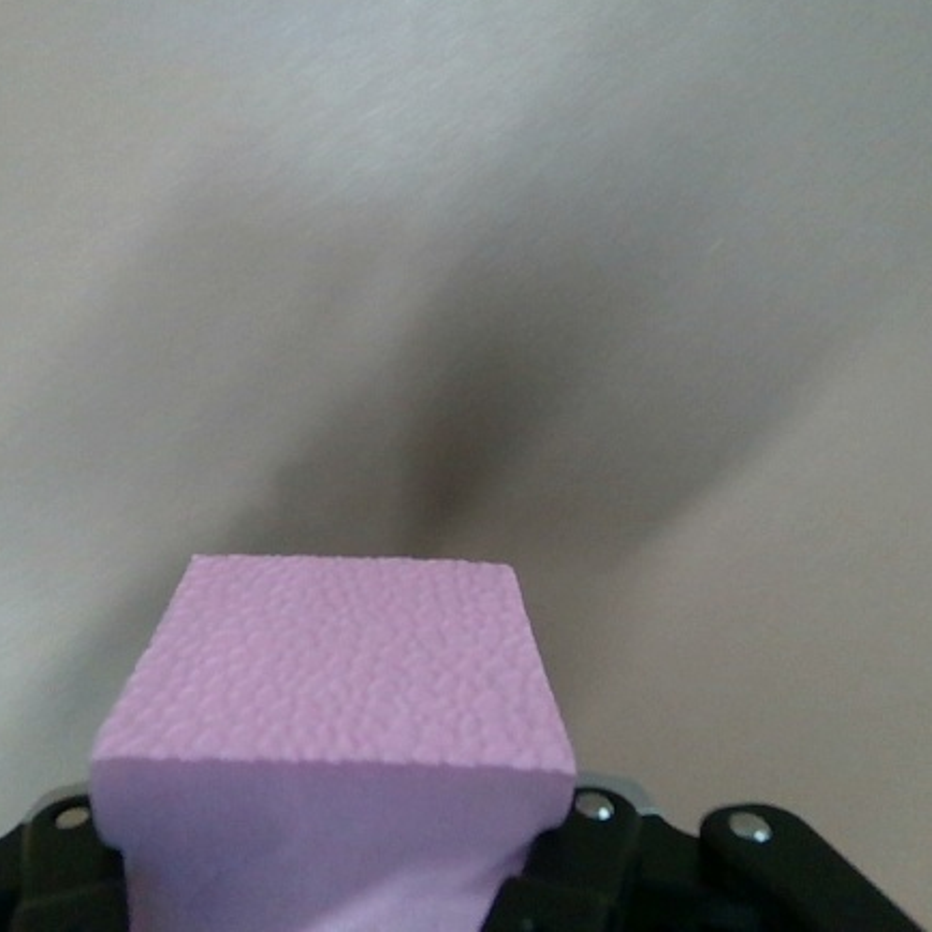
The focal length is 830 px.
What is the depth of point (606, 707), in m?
0.235
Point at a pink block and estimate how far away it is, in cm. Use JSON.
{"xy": [331, 744], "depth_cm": 10.3}
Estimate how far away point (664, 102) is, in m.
0.195
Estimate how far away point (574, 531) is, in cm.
22.2
